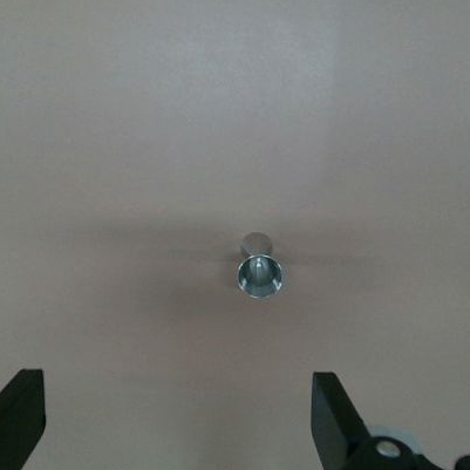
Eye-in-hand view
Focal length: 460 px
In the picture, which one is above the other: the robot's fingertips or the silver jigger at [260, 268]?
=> The silver jigger at [260, 268].
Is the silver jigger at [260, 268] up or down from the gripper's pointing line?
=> Down.
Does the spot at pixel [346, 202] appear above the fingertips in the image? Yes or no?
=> Yes.
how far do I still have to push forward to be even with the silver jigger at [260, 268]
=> About 340 millimetres.
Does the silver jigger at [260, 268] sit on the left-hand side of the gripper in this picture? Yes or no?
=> No.
